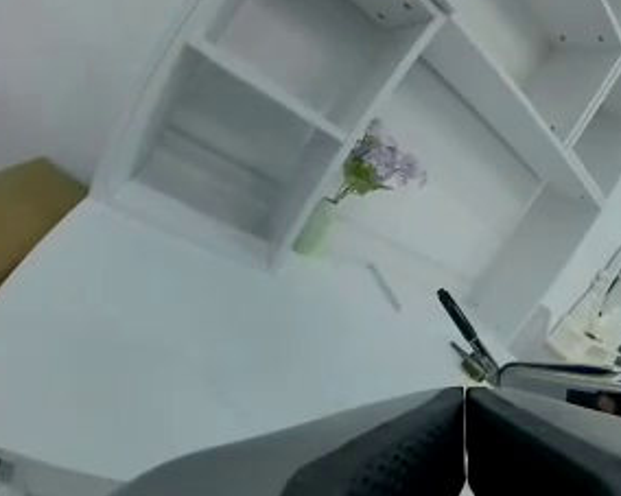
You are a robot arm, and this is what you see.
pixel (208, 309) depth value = 17.2 inches
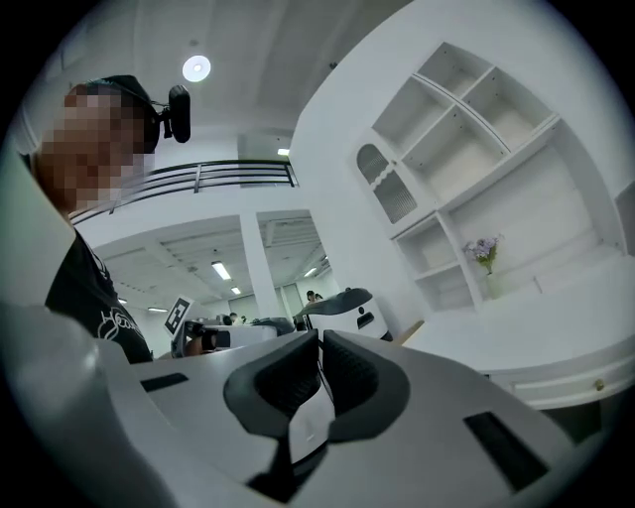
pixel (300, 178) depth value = 93.3 inches
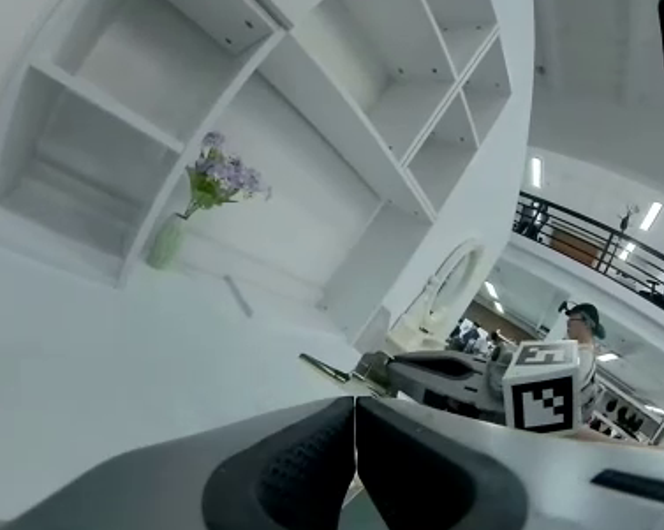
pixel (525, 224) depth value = 165.9 inches
